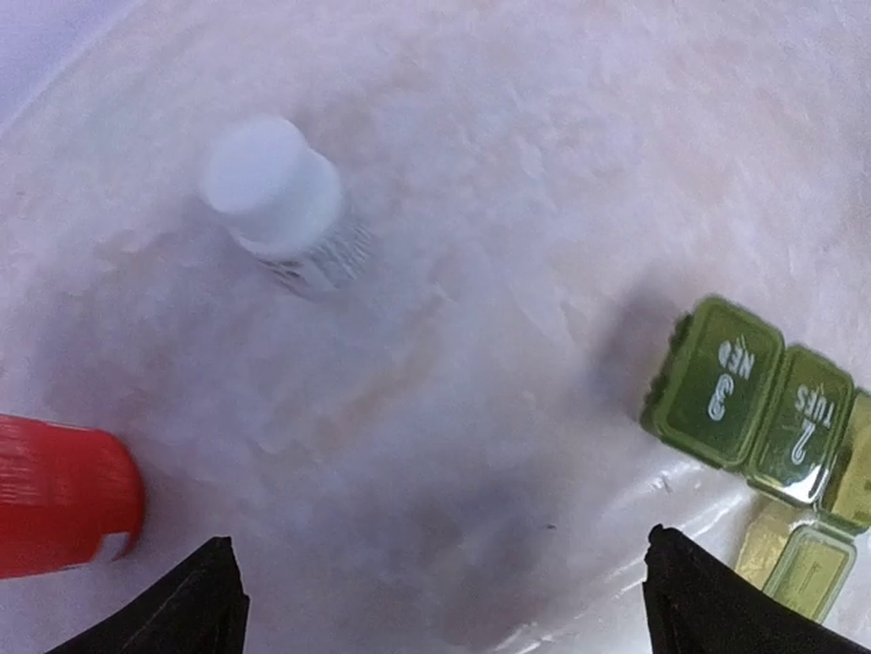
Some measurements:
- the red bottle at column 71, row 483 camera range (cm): 11
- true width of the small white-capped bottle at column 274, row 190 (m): 0.03
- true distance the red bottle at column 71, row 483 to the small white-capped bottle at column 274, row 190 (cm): 11
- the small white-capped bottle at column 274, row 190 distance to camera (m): 0.10
